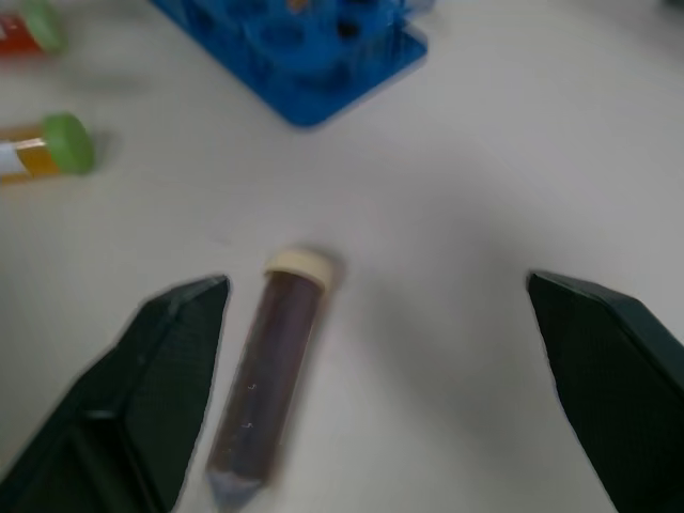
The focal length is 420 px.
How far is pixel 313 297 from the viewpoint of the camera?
202 mm

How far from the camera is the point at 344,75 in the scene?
27.9 centimetres

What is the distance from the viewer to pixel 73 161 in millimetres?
238

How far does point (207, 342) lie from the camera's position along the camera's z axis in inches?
3.31

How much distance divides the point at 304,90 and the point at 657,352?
0.844 ft

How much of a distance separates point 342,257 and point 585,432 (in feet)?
0.53

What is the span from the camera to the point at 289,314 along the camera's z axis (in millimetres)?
192

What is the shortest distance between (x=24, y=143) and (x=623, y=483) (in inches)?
11.53

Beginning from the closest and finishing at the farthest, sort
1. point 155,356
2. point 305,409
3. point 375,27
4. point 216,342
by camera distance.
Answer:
point 155,356, point 216,342, point 305,409, point 375,27

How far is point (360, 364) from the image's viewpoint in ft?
0.66

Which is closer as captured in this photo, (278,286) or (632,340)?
(632,340)

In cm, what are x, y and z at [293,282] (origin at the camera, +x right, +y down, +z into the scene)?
(-2.1, 1.3, 19.9)

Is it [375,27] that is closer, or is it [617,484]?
[617,484]

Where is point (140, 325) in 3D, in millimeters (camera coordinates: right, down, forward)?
(-32, 11, 68)

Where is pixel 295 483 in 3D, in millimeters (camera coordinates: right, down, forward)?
(-18, 96, 177)

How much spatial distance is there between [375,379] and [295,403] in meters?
0.04

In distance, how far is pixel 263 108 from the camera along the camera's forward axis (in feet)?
0.94

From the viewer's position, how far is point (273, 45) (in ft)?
0.85

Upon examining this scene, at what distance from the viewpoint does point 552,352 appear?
3.53 inches

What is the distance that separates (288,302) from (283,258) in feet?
0.08

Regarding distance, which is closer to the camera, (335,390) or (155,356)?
(155,356)

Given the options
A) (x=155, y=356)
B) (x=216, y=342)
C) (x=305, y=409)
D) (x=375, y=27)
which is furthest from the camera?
(x=375, y=27)

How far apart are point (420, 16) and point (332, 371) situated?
293 mm
